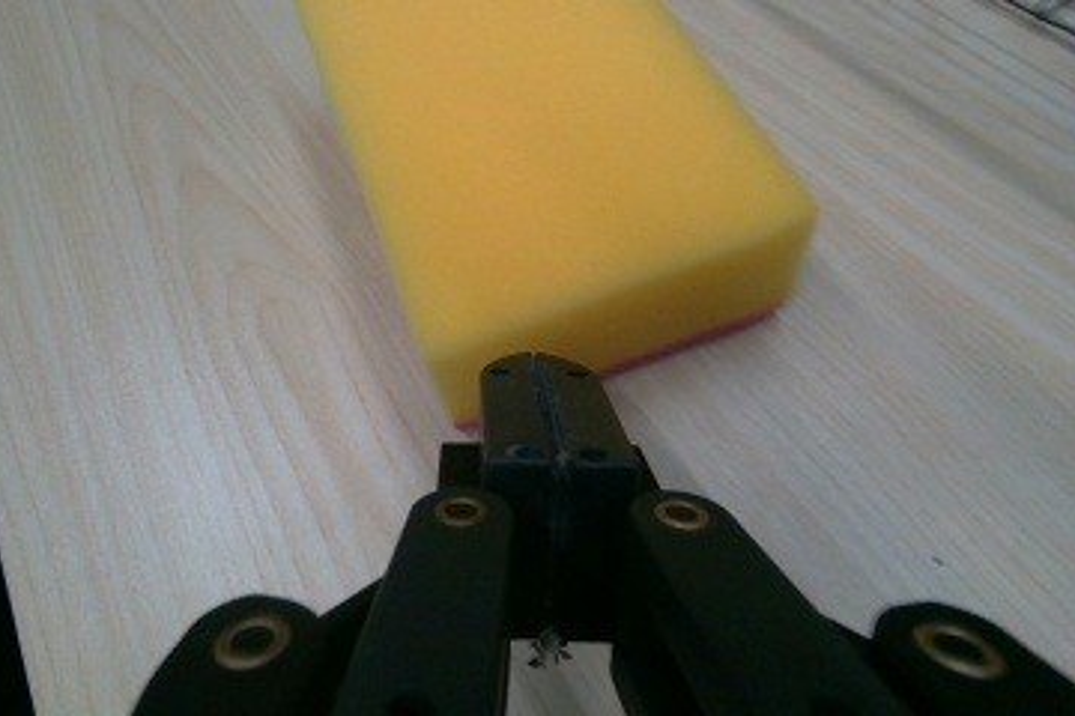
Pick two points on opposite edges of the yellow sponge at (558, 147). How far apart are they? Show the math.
Physical size ≈ 6.9 cm
Opposite edges: (374, 214), (725, 88)
Apparent size = √((725 - 374)² + (214 - 88)²) = 373 px
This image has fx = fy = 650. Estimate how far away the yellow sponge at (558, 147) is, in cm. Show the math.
Distance from the camera = focal length × physical size / apparent size = 650 × 6.9 / 373 = 12.0 cm
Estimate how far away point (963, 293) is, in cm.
12.3
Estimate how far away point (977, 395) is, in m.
0.115
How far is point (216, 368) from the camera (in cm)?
14.3
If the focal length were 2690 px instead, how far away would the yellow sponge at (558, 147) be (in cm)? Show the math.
Distance from the camera = focal length × physical size / apparent size = 2690 × 6.9 / 373 = 49.8 cm
